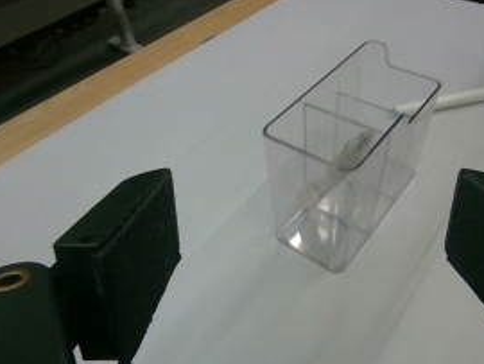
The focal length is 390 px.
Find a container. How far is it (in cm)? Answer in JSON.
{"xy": [350, 167], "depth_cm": 20.1}
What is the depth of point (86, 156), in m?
0.376
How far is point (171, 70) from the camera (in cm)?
46.8
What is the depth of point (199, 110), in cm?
41.4
